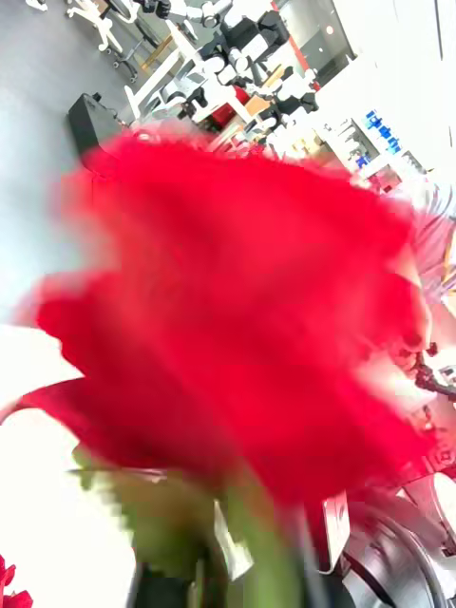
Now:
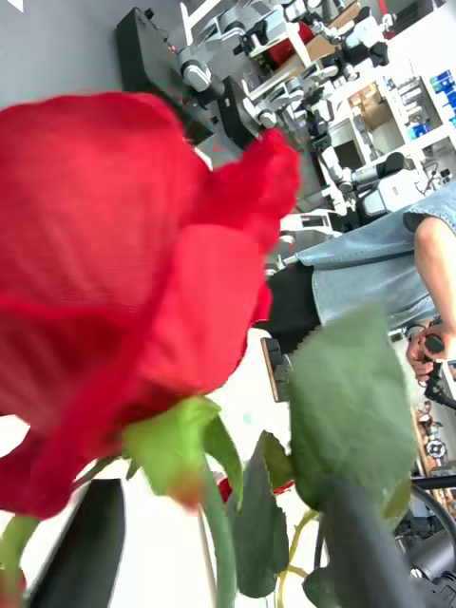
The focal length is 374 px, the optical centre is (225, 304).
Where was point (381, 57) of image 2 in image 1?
[311, 104]
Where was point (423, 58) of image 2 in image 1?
[349, 102]
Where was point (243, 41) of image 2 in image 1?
[185, 107]
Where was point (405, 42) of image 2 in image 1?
[331, 91]
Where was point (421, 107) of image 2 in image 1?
[358, 143]
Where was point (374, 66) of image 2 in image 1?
[307, 112]
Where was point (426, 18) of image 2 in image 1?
[345, 70]
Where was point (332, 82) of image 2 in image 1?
[273, 131]
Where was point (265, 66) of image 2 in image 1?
[211, 129]
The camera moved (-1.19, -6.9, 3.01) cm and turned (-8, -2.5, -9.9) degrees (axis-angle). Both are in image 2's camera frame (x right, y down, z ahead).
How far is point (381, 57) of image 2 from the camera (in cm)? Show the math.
Same point in image 1: (311, 104)
Lens distortion: small
With the camera's turn undone = (311, 104) rotated by (8, 2.5, 9.9) degrees = (378, 50)
Shift in y = 50 - 57 = -7 px, too small to triangulate
Depth by eye ≈ 309.7 cm
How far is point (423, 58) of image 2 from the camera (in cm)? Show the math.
Same point in image 1: (349, 102)
Lens distortion: small
With the camera's turn undone = (349, 102) rotated by (8, 2.5, 9.9) degrees = (421, 54)
Shift in y = 54 - 58 = -4 px, too small to triangulate
Depth by eye ≈ 535.7 cm
